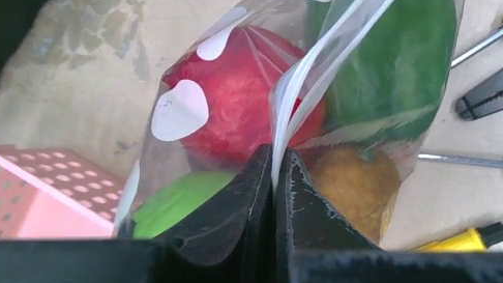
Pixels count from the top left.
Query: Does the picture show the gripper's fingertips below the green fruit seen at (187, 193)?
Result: no
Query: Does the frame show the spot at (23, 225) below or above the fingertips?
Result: below
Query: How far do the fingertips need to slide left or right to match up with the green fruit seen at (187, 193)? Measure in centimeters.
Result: 3.1cm to the left
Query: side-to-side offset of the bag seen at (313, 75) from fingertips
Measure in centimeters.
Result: 1.1cm to the right
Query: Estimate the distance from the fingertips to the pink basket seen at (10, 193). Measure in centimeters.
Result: 27.9cm
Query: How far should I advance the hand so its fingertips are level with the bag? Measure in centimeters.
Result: 0.8cm
